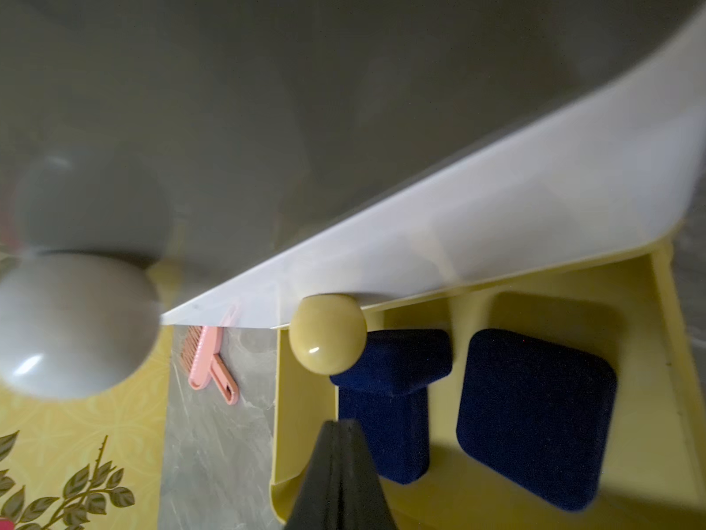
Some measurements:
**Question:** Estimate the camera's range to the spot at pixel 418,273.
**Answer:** About 3.6 in.

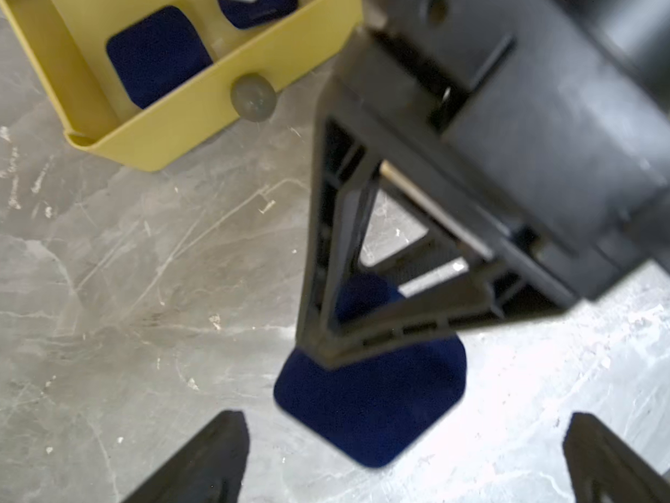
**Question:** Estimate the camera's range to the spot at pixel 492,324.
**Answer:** About 3.1 in.

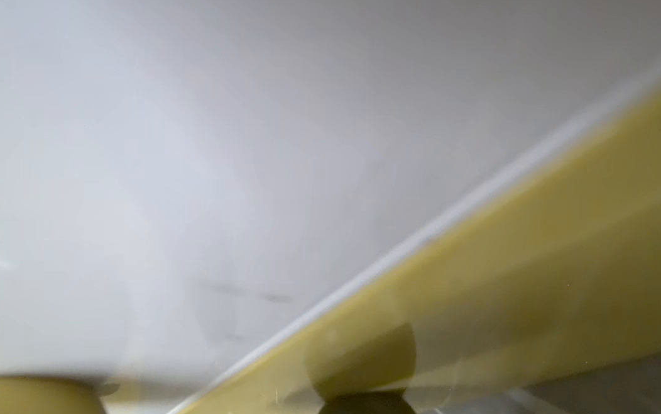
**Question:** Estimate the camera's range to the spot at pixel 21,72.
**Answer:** About 1.3 in.

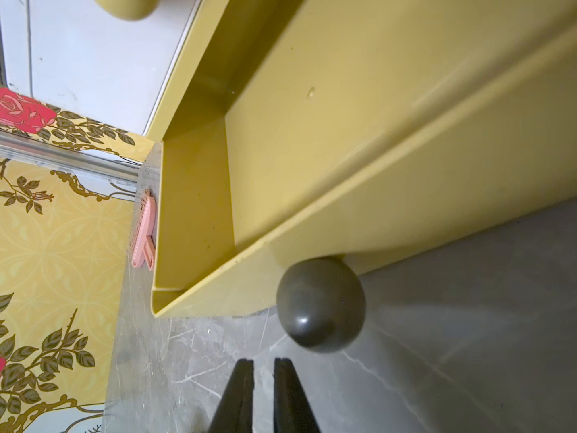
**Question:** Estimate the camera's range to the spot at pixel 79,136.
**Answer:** About 21.6 in.

